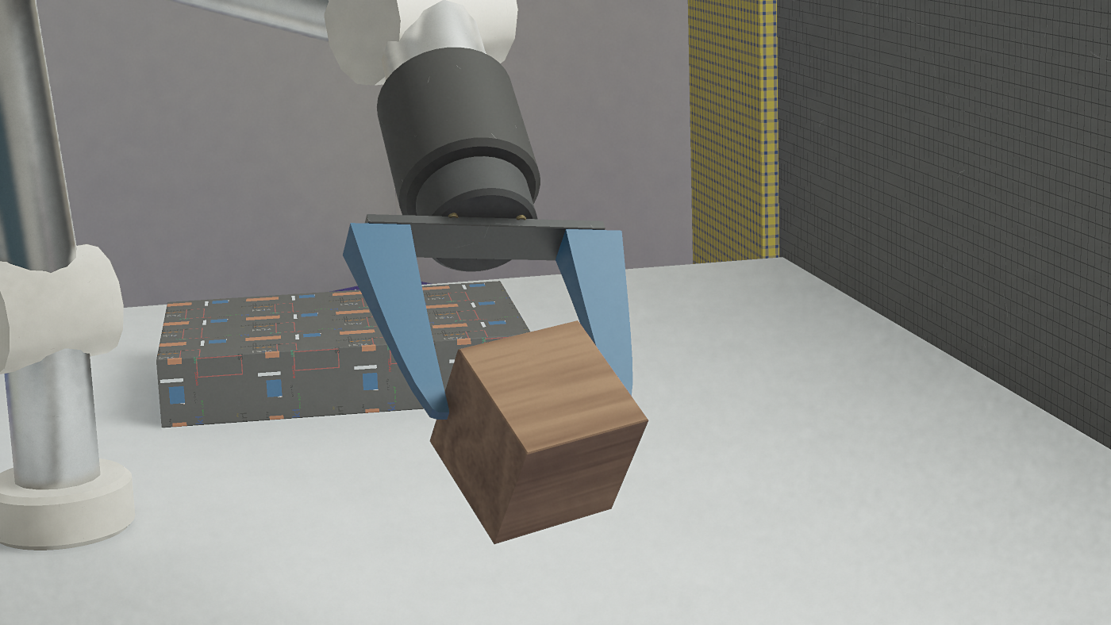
What distance separates the cube at x=537, y=430 from the camera?
0.85 m

What distance separates the box at x=309, y=353 from the camera?
1.54 m

What distance separates the spot at pixel x=456, y=293 from the camera?
1.72 m

What distance separates the spot at pixel x=279, y=361 from the camera?
1.54 m

What distance separates the spot at pixel x=1043, y=499 from the camera?
1.30 m

What distance separates the spot at pixel x=485, y=10 from the camera?
1.07 m

How much is the distance from the cube at x=537, y=430 to the spot at pixel x=279, y=361?
0.72 m

